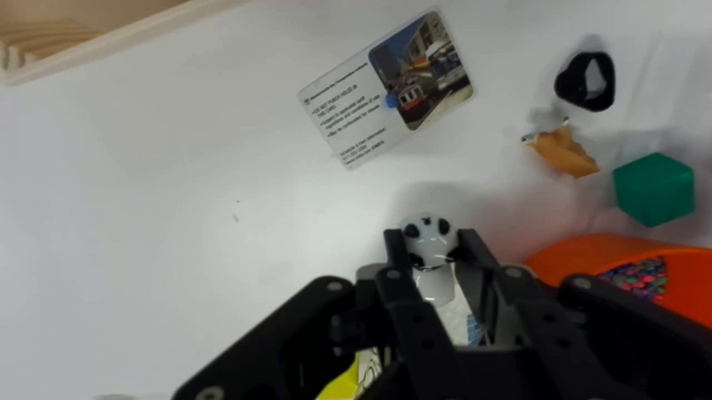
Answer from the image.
[request] The green block near x=655, y=189 to the printed card near x=389, y=89, how far? [centimeters] Number only.
[reply] 16.1
[request] How wide should I open the fingers to get around the printed card? [centimeters] Number only.
[reply] 5.3
[request] What is the longest dimension of the printed card? [centimeters] Number only.
[reply] 8.5
